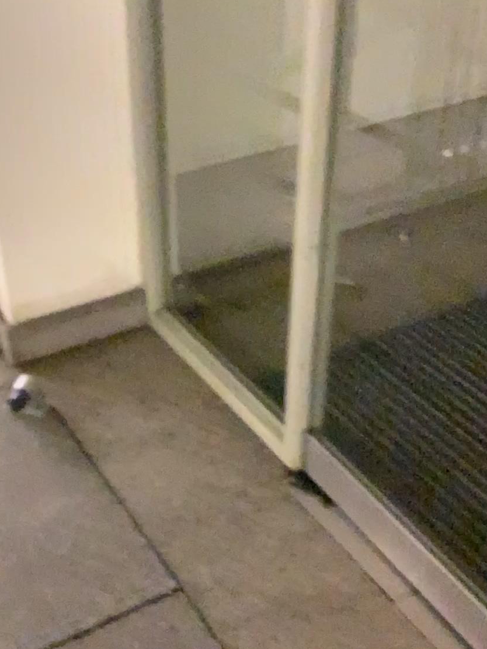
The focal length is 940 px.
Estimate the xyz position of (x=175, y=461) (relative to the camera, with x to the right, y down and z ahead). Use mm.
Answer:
(-143, 289, 1962)

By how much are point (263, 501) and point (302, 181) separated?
66cm

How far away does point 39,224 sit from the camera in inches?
83.1

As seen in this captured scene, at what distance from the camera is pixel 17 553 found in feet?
5.67

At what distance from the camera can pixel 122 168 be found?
212cm

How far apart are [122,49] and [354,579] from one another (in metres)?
1.17

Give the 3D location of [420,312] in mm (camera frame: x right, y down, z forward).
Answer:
(461, -29, 2482)

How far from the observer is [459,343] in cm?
236

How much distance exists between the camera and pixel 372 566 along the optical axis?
67.5 inches

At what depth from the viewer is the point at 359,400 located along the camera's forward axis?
215 cm

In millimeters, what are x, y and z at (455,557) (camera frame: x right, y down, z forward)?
(397, 437, 1748)

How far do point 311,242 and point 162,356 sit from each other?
758 mm

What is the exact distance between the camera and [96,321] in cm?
230

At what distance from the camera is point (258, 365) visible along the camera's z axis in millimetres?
2192

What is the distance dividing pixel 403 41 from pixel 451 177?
0.50m

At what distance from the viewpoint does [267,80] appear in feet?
7.74
